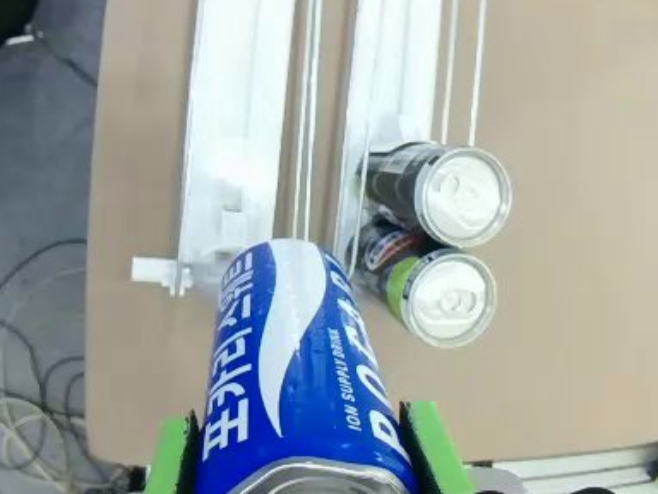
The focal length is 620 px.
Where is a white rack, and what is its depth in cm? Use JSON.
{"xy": [242, 31], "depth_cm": 42.8}
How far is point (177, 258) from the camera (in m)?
0.452
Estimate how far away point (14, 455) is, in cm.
138.0
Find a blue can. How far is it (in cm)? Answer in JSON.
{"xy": [302, 376], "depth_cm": 13.4}
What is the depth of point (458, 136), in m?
0.475
